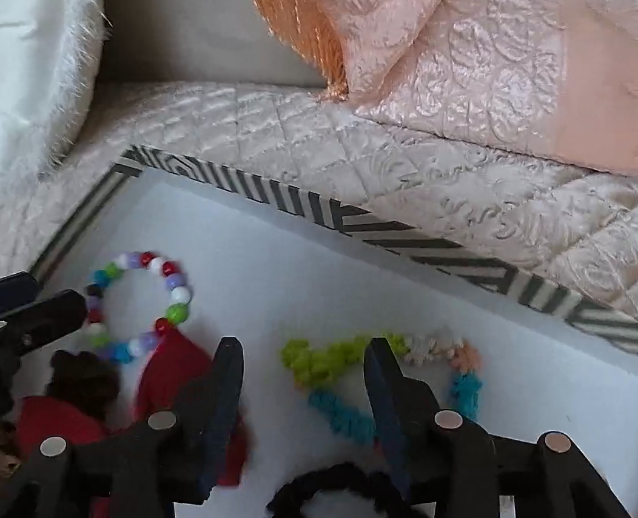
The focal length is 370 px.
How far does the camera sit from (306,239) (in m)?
0.182

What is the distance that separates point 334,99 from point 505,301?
19.3 centimetres

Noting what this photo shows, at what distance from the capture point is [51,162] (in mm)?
283

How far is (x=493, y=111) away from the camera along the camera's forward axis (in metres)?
0.187

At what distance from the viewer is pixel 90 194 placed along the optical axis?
0.632 feet

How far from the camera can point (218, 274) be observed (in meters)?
0.185

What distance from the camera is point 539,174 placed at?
0.188 metres

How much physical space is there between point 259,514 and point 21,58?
0.347 metres

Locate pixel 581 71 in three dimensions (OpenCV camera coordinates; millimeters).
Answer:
(138, -96, 140)

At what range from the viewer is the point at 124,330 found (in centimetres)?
18.0

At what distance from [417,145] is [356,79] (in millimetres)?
60

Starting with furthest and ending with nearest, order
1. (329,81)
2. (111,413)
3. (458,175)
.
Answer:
(329,81) > (458,175) > (111,413)

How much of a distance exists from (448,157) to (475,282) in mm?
99

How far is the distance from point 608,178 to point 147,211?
291 mm

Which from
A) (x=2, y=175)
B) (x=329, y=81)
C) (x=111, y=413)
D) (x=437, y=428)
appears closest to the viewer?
(x=437, y=428)

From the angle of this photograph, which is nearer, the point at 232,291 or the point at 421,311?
the point at 421,311

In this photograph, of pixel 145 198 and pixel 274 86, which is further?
pixel 274 86

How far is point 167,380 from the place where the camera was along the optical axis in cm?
14.1

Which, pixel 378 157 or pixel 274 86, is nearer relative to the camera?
pixel 378 157

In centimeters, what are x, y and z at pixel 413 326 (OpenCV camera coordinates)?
(4.0, 2.8, 15.2)

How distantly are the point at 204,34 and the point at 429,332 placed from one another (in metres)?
0.322

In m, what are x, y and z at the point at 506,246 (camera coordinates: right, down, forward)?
(0.092, -0.006, 0.167)

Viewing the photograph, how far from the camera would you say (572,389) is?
12.2 centimetres
